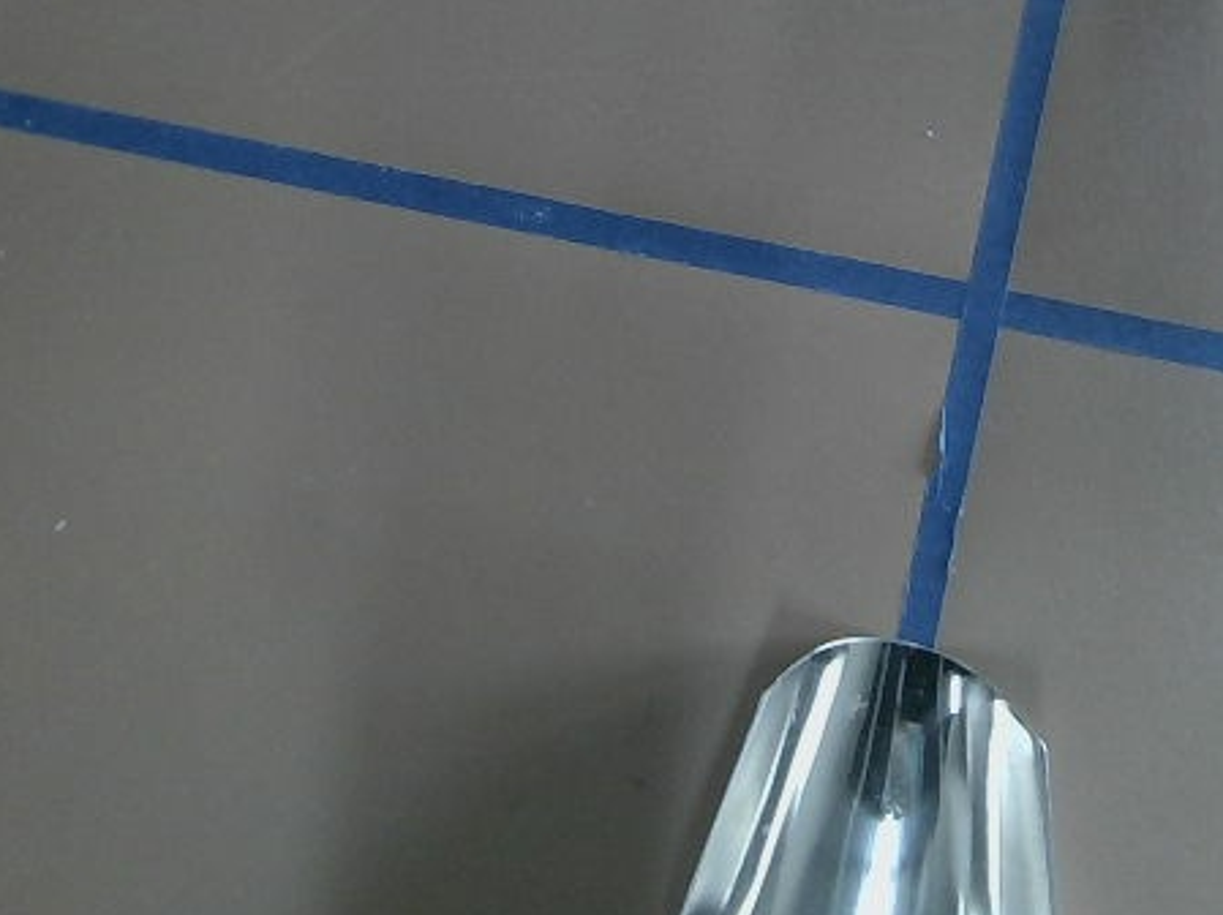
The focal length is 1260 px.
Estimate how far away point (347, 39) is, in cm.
33.5
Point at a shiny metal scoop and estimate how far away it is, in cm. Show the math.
Location: (875, 853)
Opposite edges: (717, 815), (1047, 815)
Size in the image = 1047 - 717 = 330 px
Real size: about 8.2 cm
Distance from the camera = focal length * real size / size in the image = 1260 * 8.2 / 330 = 31.3 cm
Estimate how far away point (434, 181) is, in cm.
33.3
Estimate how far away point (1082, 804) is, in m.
0.323
